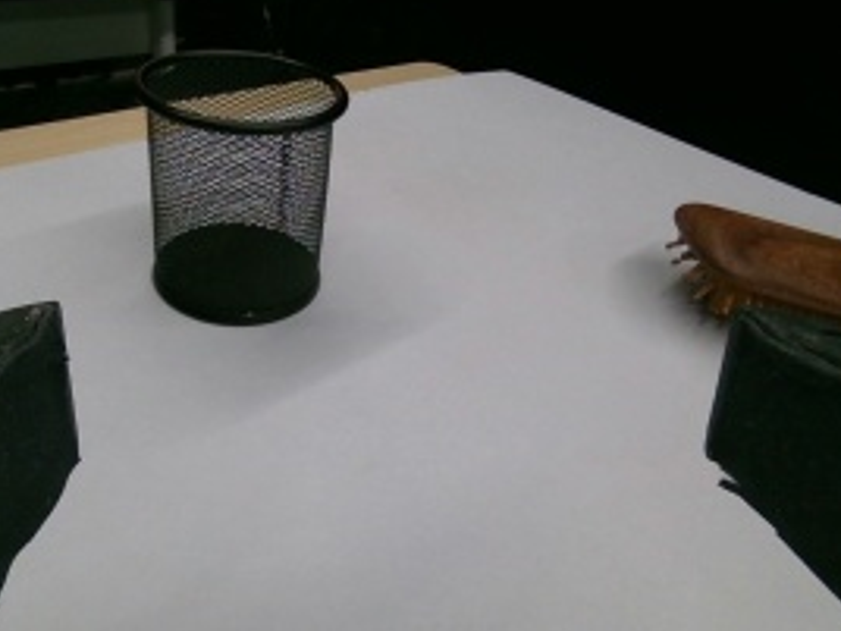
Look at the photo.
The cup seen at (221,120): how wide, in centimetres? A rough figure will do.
About 7 centimetres.
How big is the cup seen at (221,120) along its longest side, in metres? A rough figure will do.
About 0.13 metres.
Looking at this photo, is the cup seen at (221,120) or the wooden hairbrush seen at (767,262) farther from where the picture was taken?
The wooden hairbrush.
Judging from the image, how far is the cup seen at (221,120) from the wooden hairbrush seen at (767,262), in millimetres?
About 278 millimetres.
